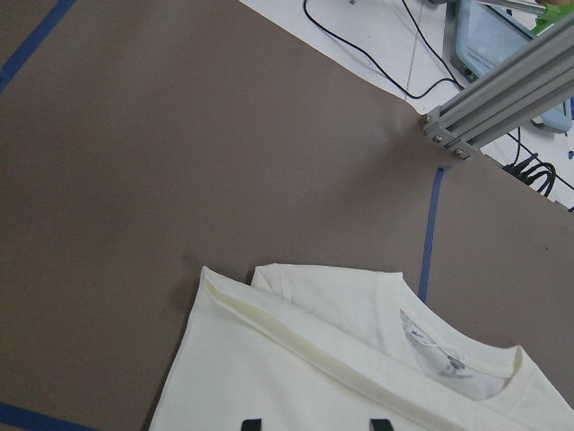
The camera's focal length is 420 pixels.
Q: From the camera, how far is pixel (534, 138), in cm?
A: 89.3 cm
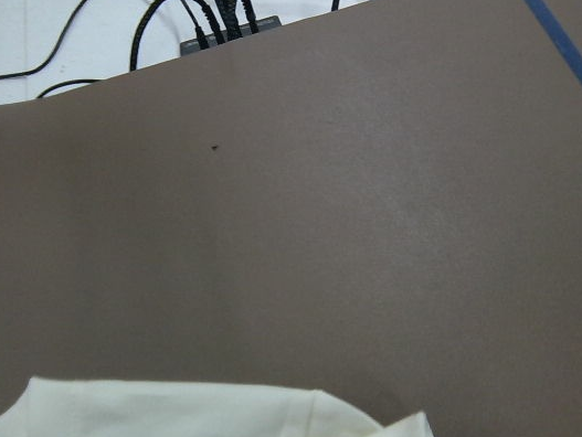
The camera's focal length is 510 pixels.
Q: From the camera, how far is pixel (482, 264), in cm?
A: 24.7 cm
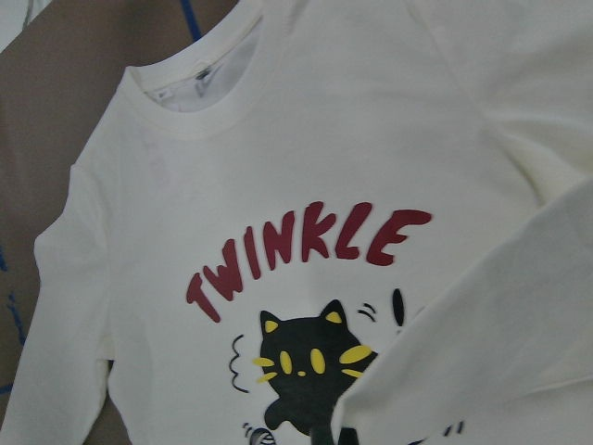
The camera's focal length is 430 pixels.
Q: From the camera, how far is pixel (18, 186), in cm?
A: 53.5 cm
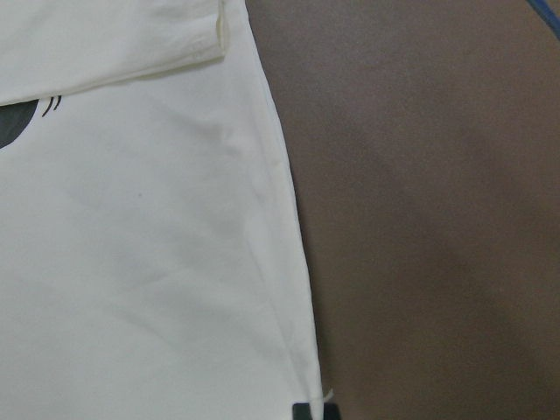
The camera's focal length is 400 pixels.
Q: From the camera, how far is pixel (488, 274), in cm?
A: 19.4 cm
